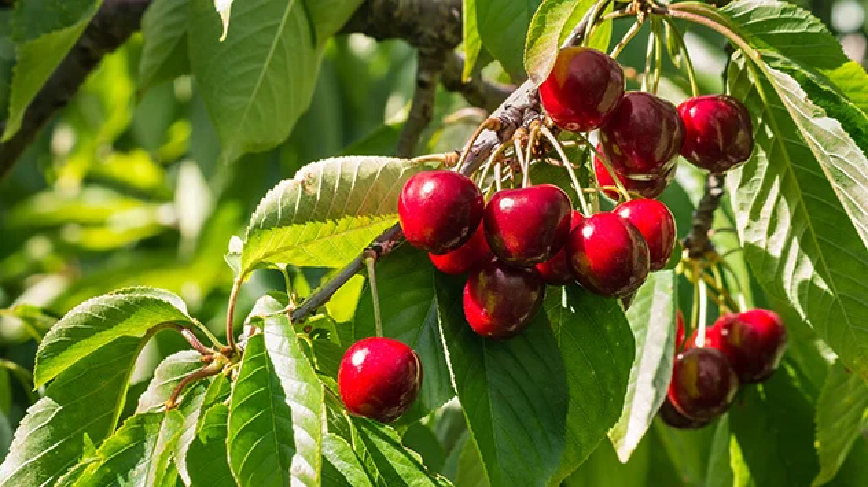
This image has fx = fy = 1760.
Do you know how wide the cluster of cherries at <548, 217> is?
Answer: Roughly 95 millimetres.
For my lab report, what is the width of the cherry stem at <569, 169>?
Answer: Roughly 2 millimetres.
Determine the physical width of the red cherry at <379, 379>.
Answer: Roughly 24 millimetres.
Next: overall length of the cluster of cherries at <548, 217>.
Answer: Roughly 135 millimetres.
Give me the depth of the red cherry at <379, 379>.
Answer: Roughly 479 millimetres.
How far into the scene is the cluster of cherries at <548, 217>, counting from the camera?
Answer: Roughly 480 millimetres.
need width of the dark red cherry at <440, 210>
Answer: Roughly 24 millimetres.
